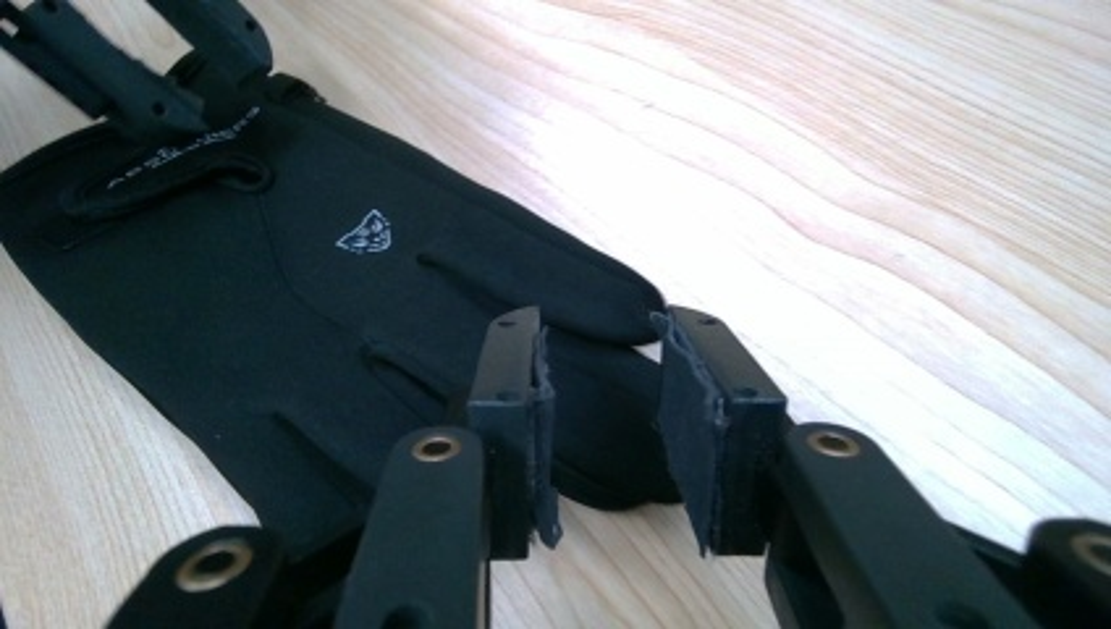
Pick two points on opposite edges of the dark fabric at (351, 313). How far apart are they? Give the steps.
Physical size ≈ 10.9 cm
Opposite edges: (247, 498), (437, 163)
Size in pixels = √((437 − 247)² + (498 − 163)²) = 385 px
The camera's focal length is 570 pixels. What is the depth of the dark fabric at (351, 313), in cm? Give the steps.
Distance from the camera = focal length × physical size ÷ size in pixels = 570 × 10.9 ÷ 385 = 16.1 cm
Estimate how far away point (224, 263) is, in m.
0.175
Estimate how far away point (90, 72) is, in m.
0.144
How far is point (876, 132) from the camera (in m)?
0.174
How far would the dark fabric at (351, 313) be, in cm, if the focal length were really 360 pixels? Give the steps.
Distance from the camera = focal length × physical size ÷ size in pixels = 360 × 10.9 ÷ 385 = 10.2 cm
